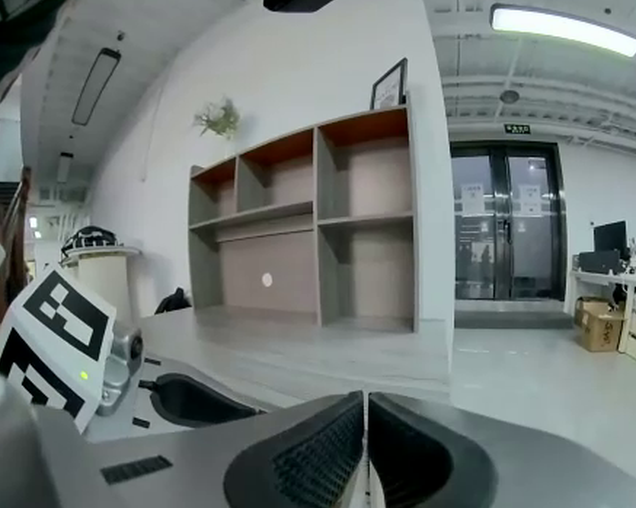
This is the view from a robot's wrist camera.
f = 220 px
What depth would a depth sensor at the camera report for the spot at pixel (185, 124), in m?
1.26m

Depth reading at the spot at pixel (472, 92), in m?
1.73m

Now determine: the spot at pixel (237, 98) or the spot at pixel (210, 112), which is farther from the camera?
The spot at pixel (237, 98)

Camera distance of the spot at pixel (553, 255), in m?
2.01m

